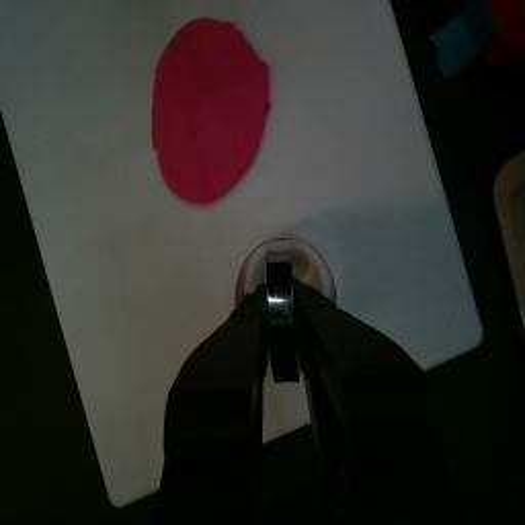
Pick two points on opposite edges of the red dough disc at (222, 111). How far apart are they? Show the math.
Actual size ≈ 7.8 cm
Endpoints: (152, 111), (267, 111)
Apparent size = 267 - 152 = 115 px
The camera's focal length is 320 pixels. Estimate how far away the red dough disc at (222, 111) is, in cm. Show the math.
Depth = focal length * actual size / apparent size = 320 * 7.8 / 115 = 21.7 cm
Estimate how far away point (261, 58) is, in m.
0.214
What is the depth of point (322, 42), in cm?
21.4
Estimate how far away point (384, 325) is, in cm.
21.0
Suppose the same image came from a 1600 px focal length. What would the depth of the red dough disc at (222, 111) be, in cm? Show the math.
Depth = focal length * actual size / apparent size = 1600 * 7.8 / 115 = 108.5 cm
